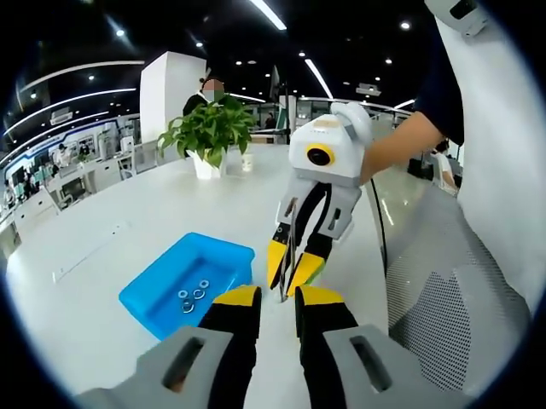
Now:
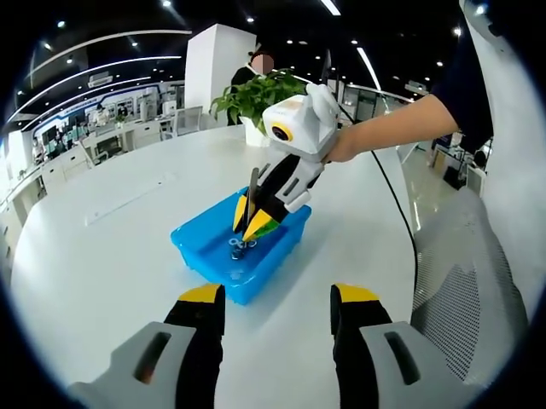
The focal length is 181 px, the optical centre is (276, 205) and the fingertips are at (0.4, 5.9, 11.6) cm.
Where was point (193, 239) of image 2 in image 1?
[142, 297]
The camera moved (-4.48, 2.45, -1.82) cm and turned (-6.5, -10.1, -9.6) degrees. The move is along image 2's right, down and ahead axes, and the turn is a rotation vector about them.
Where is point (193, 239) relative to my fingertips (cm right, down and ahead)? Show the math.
Match in image 1: (142, 297)
Lens distortion: too large to triangulate
Estimated depth ≈ 22.5 cm
Right of the camera ≈ -11.4 cm
Down from the camera ≈ 4.6 cm
From the fingertips = (right, down, depth) - fingertips = (-11.4, 4.6, 22.5) - (0.4, 5.9, 11.6) = (-11.8, -1.3, 10.9) cm
Between the fingers? no
